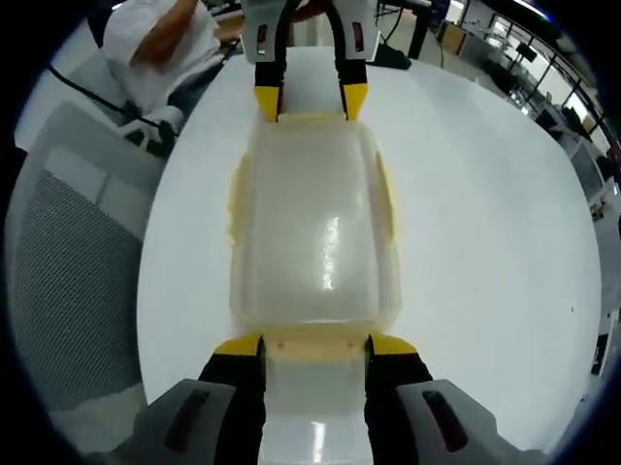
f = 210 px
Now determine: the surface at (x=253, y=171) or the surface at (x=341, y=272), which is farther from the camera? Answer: The surface at (x=253, y=171)
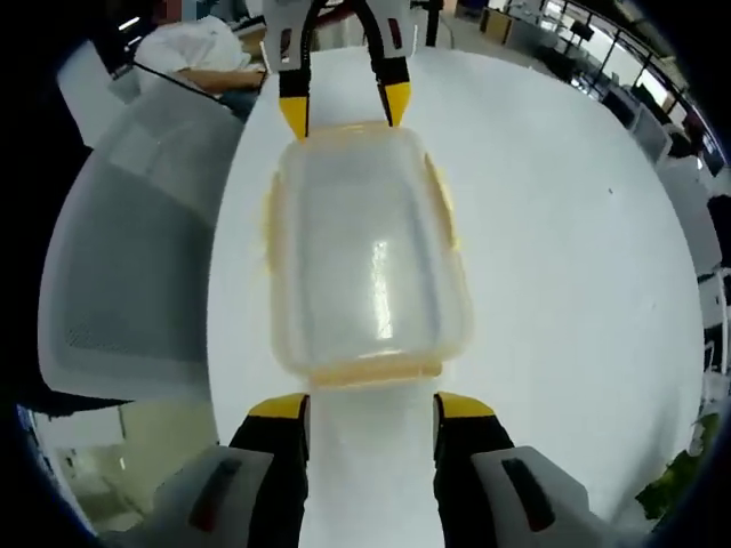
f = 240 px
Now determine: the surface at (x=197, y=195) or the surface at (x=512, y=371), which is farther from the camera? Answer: The surface at (x=197, y=195)
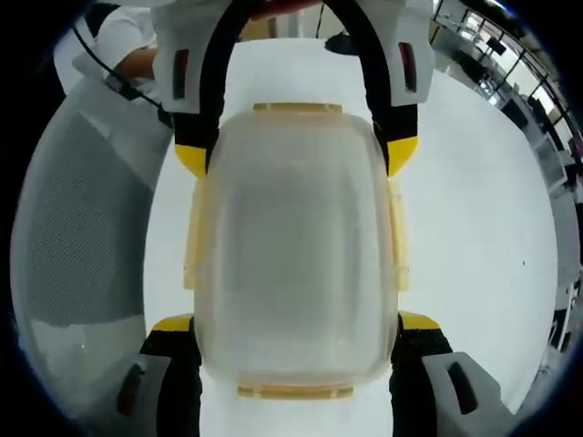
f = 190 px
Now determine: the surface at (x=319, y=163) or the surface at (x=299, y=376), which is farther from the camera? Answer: The surface at (x=319, y=163)
